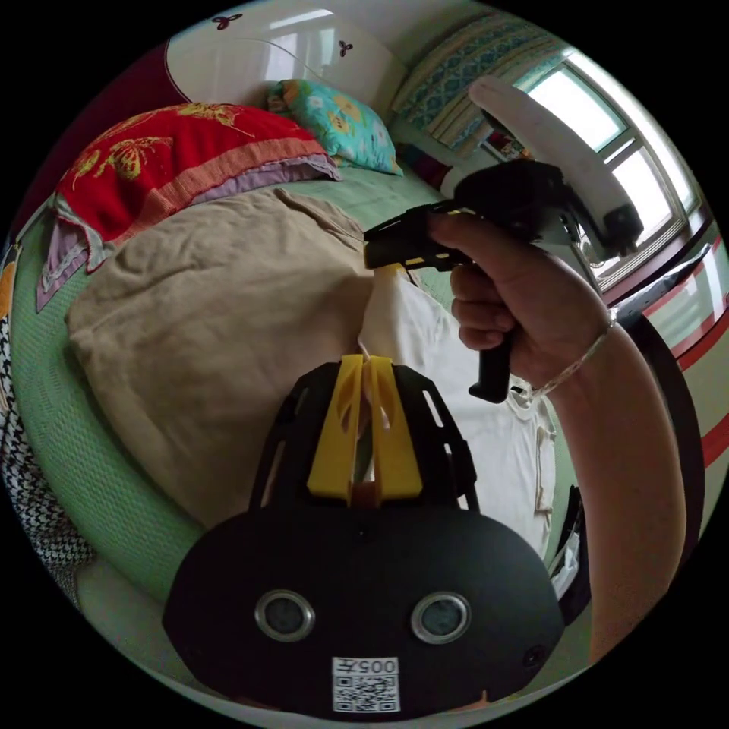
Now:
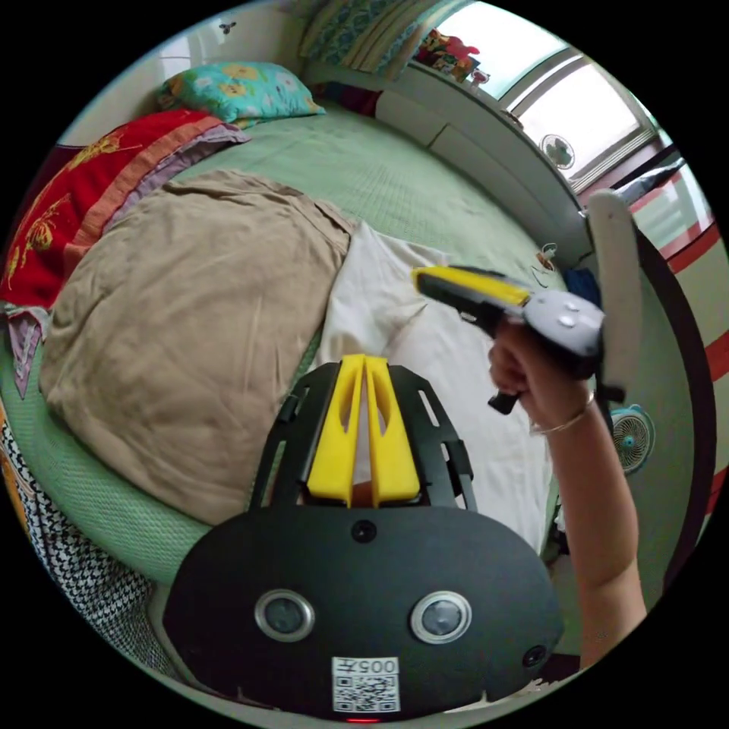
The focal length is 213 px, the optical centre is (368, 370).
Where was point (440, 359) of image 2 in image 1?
[478, 435]
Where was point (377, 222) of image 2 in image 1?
[444, 300]
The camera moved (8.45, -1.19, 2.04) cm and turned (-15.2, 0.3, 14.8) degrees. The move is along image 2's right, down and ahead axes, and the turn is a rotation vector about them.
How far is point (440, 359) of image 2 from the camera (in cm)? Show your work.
Same point in image 1: (478, 435)
Lens distortion: too large to triangulate
Estimated depth: about 31.2 cm
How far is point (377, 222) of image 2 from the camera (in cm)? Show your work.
Same point in image 1: (444, 300)
Lens distortion: too large to triangulate
Estimated depth: about 34.6 cm
